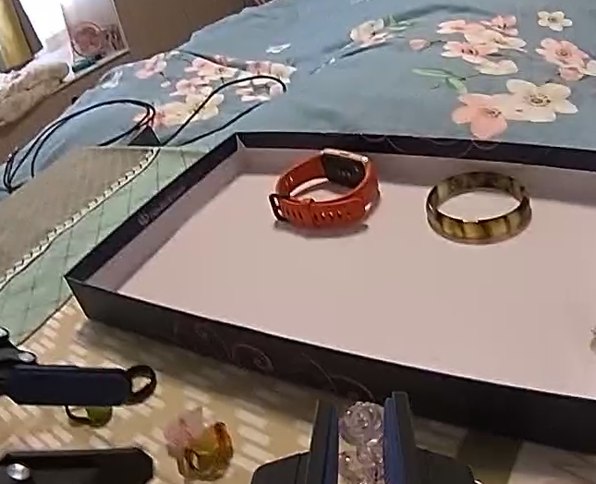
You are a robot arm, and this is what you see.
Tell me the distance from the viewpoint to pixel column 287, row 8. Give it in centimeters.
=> around 135.8 centimeters
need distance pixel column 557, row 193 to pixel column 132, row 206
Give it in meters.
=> around 0.319 meters
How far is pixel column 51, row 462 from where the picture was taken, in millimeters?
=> around 169 millimeters
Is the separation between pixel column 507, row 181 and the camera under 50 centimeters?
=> yes
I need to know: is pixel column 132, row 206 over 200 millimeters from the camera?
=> yes
